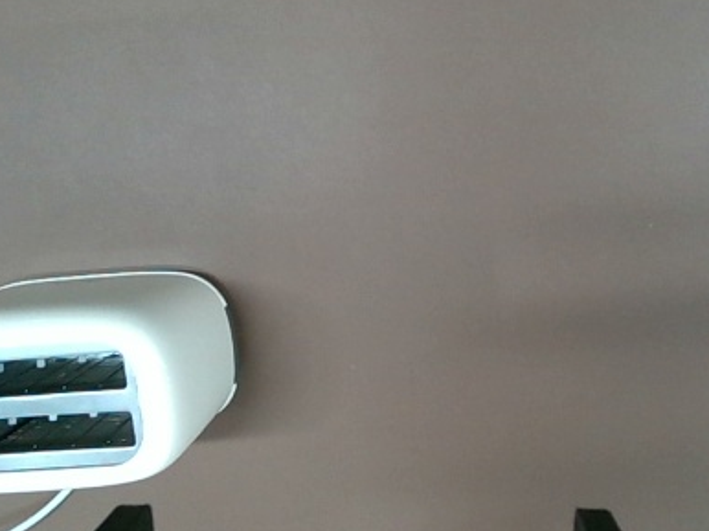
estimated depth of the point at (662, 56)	57.8 centimeters.
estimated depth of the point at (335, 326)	63.8 centimeters.
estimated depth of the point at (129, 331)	49.5 centimeters.
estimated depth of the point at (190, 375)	52.8 centimeters.
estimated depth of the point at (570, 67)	58.7 centimeters.
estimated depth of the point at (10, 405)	52.3 centimeters.
